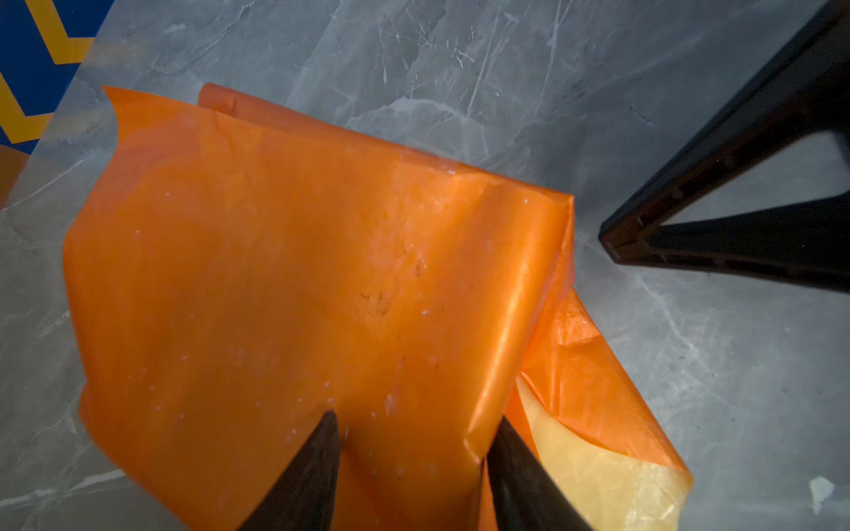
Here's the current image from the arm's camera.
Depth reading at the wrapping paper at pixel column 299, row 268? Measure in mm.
Approximately 107mm.
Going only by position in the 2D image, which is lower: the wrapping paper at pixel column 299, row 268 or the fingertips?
The fingertips.
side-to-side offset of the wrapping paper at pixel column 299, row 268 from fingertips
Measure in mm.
42mm to the left.
